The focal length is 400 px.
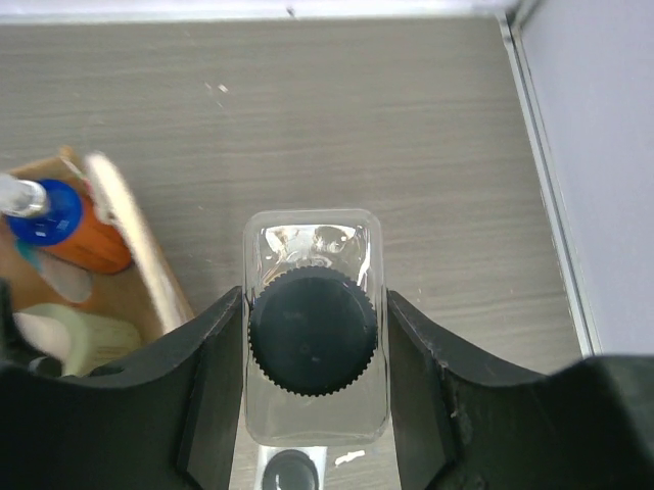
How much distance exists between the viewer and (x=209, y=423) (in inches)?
3.83

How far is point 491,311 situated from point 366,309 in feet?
1.322

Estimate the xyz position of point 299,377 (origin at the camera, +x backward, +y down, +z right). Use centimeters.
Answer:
(-10.6, 3.4, -0.6)

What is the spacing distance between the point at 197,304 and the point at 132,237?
0.806 feet

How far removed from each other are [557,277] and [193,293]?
42.7cm

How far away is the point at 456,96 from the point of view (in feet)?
1.750

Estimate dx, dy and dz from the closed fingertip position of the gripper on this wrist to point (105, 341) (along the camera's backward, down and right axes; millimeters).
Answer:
(-183, 59, -178)

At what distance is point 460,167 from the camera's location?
0.507 m

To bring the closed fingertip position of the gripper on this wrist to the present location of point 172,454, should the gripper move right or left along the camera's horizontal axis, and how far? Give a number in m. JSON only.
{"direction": "left", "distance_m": 0.026}

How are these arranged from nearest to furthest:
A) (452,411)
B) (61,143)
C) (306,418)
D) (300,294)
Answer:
(452,411), (300,294), (306,418), (61,143)

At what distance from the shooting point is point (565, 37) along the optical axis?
1.688 feet

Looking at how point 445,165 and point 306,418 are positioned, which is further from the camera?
point 445,165

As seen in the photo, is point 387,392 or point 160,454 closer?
point 160,454

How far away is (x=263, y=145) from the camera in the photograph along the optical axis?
492 mm

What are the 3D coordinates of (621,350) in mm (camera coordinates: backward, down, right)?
(-460, 117, 348)

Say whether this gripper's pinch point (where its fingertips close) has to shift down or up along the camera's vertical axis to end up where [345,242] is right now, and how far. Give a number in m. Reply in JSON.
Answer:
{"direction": "up", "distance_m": 0.020}

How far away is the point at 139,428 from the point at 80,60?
23.05 inches

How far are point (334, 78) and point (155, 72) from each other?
229 millimetres

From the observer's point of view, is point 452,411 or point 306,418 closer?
point 452,411

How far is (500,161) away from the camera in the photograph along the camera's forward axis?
1.684ft

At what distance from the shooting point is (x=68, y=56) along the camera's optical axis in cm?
50.3

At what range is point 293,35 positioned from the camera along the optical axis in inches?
21.18

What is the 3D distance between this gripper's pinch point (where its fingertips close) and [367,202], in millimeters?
348

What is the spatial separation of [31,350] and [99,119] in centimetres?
34.2

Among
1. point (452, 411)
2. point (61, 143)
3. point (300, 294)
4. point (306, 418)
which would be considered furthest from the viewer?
point (61, 143)

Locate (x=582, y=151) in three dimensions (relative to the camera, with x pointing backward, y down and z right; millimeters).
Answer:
(-502, -124, 330)

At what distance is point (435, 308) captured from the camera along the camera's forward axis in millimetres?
459
